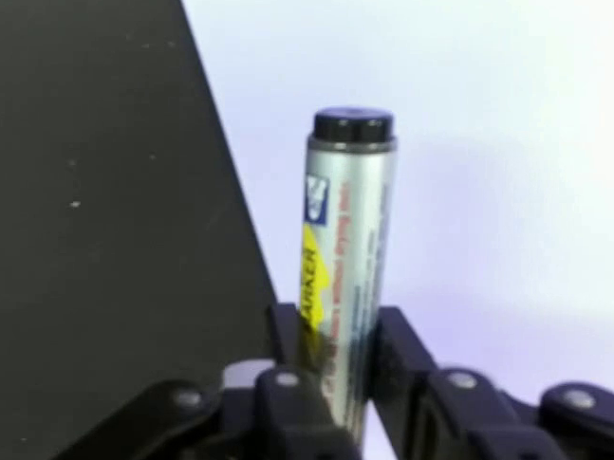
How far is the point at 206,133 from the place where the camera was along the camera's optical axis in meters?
0.208

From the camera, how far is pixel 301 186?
0.716 feet

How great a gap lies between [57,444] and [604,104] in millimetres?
214

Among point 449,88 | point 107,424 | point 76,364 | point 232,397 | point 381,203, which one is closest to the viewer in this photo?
point 107,424

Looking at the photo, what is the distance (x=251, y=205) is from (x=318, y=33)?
54 millimetres

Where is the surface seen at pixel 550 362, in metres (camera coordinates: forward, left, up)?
(0.256, -0.084, -0.047)

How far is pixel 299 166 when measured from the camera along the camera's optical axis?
0.216 meters

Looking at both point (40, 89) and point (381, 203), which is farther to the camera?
point (40, 89)

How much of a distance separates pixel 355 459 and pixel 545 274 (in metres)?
0.161

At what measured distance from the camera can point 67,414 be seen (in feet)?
0.792

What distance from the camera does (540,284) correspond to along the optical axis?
242mm

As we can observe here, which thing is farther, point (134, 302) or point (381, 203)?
point (134, 302)

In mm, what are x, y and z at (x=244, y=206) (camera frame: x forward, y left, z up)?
(219, 20, 7)

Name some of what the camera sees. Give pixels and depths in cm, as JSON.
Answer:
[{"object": "marker", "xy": [347, 233], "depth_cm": 14.8}, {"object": "placemat", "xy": [588, 119], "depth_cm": 22.2}]

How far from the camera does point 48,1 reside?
0.617ft

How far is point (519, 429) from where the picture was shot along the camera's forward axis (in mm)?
109

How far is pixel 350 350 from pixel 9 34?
0.128m

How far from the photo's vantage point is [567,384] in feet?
0.428
